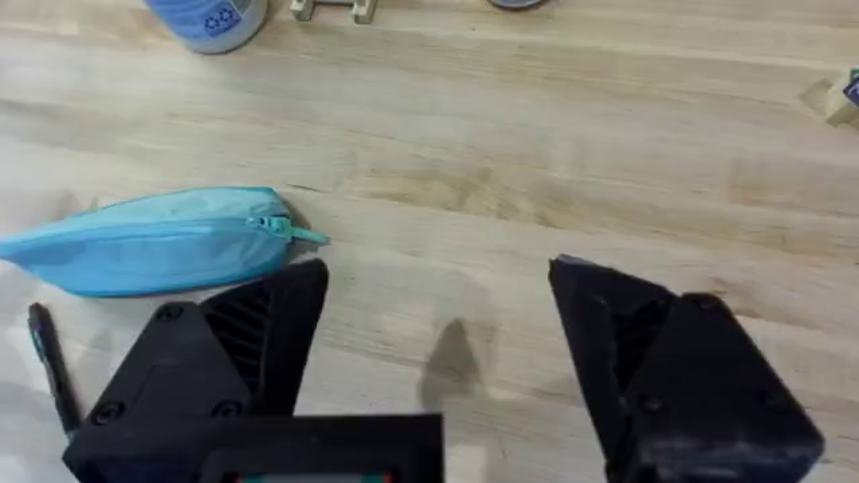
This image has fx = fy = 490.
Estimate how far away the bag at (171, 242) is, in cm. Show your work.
True size ≈ 23.0 cm
Opposite edges: (19, 265), (294, 224)
Apparent size = √((294 − 19)² + (265 − 224)²) = 278 px
Distance from the camera = focal length × true size ÷ apparent size = 490 × 23.0 ÷ 278 = 40.5 cm
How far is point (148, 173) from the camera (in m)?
0.49
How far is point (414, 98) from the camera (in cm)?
47.1
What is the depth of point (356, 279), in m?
0.42
